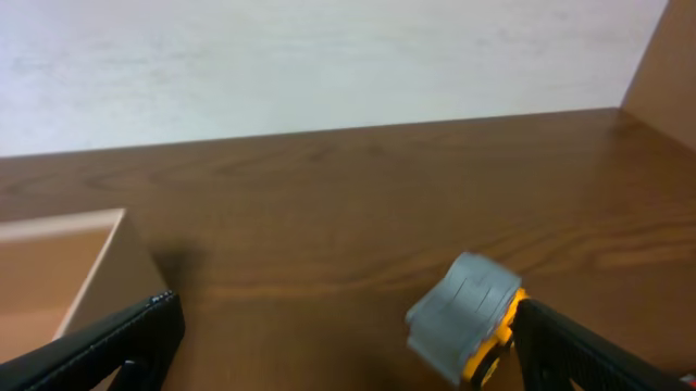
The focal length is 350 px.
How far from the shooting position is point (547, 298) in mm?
319

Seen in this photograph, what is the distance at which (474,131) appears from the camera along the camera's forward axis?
1.910ft

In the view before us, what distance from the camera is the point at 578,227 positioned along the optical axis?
390 mm

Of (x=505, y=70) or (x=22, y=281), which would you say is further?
(x=505, y=70)

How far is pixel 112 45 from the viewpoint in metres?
0.508

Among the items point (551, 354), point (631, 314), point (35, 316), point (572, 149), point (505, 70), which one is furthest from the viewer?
point (505, 70)

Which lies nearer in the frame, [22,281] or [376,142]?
[22,281]

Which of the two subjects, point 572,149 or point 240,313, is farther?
point 572,149

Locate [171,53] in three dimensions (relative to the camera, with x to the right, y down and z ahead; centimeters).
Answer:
(-25.8, -20.9, 52.0)

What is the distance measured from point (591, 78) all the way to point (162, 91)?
70.3 cm

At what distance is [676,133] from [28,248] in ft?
2.650

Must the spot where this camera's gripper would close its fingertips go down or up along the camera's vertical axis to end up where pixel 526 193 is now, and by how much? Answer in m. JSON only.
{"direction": "up", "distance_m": 0.035}

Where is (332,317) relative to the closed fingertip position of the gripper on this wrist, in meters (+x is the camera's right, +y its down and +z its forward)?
(-0.011, 0.076, 0.221)

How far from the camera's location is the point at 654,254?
0.353 meters

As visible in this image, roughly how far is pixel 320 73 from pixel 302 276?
337mm

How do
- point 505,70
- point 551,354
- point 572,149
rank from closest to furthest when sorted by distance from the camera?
point 551,354 < point 572,149 < point 505,70

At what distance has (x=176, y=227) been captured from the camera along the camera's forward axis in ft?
1.407

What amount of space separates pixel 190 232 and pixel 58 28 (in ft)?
1.188

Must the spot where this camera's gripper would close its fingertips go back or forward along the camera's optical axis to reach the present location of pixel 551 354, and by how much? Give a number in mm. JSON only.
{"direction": "back", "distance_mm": 17}

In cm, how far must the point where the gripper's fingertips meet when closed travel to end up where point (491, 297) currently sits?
17.7

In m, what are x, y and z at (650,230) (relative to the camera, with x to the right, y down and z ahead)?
(0.332, 0.040, 0.379)

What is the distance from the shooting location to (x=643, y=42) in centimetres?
55.8

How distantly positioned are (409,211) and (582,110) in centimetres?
43.0

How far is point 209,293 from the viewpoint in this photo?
1.130 ft

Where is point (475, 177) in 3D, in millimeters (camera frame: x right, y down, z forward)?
(178, -22, 479)

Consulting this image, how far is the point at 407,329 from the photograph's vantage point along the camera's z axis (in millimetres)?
303

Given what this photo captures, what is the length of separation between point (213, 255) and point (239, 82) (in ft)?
0.969
